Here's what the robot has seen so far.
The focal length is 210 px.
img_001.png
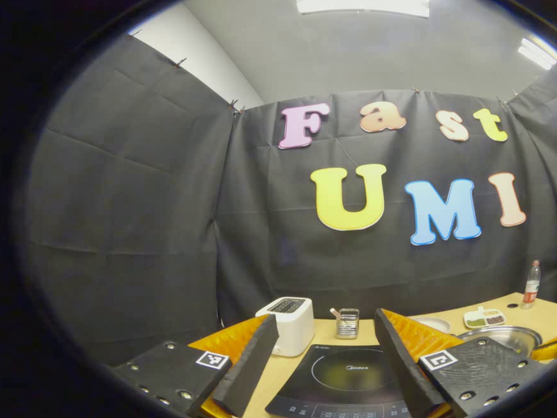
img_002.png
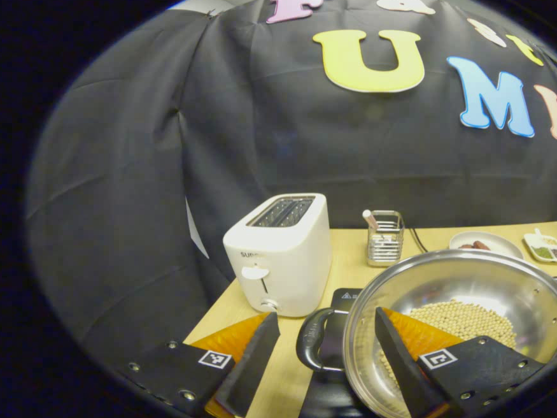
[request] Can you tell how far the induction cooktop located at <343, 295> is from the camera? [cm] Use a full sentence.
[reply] The camera is 28.9 cm from the induction cooktop located at <343, 295>.
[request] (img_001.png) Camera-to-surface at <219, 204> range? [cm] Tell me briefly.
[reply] The surface at <219, 204> sits about 111.7 cm away.
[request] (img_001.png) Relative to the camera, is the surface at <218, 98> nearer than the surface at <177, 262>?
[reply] No.
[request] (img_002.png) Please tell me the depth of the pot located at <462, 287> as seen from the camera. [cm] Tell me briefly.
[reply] 17.1 cm from the camera.
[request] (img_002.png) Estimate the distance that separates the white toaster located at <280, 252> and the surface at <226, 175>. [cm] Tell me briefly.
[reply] 52.0 cm
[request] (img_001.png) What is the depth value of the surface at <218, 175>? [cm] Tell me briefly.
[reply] Looks like 113.3 cm.
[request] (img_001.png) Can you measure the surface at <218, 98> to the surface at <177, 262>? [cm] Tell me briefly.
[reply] I'd say 119.9 cm.
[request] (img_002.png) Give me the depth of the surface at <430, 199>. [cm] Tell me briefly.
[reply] Approximately 51.9 cm.
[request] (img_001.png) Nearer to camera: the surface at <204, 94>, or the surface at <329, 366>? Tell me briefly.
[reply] The surface at <329, 366>, I think.
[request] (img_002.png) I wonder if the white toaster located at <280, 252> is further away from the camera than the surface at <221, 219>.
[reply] No.
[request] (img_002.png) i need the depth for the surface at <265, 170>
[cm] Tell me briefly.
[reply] It's about 65.5 cm away.
